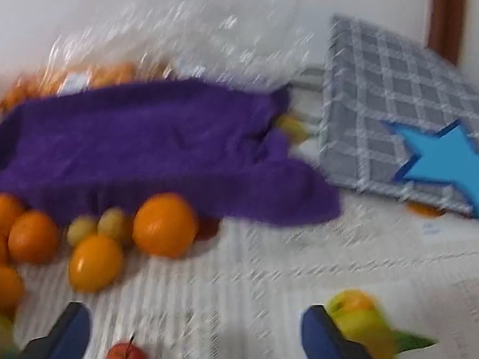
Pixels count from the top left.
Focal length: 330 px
How much jaw opening does the large orange at 166,220 require (mm)? No need to be exact. Say it as you would aloud. -> forty-three millimetres
Need the farther of the large orange at 166,220 and the blue star at 447,156 from the camera. -> the blue star
what's the real distance the large orange at 166,220 to the blue star at 447,156
In mm, please. No need to be exact. Say it as you would aloud. -> two hundred eighty-two millimetres
